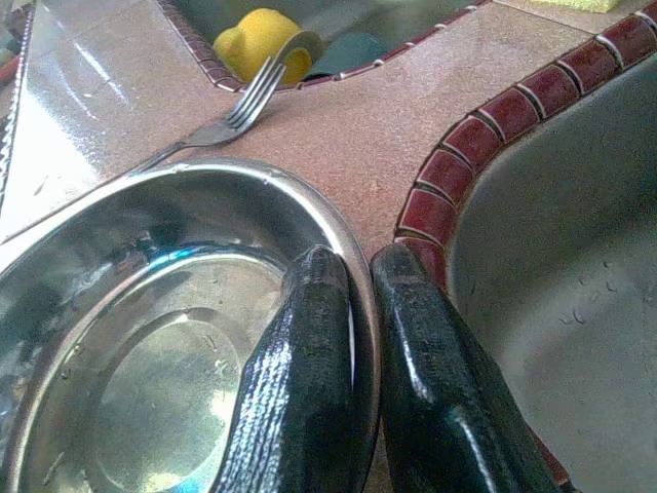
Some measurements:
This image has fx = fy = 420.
Does the spot at (x=80, y=181) appear closer to the camera than the spot at (x=379, y=345) in this picture? Write 1 for yes and 0 for no.
0

How far is the spot at (x=379, y=345) away from the spot at (x=275, y=233)? No need to be exact.
3 inches

Let me know the depth of the spot at (x=275, y=233). No need to be exact.
5 inches

what depth is the spot at (x=168, y=187) at
No need to be exact.
6 inches

Report the depth value at the spot at (x=399, y=240). No need to be exact.
5 inches

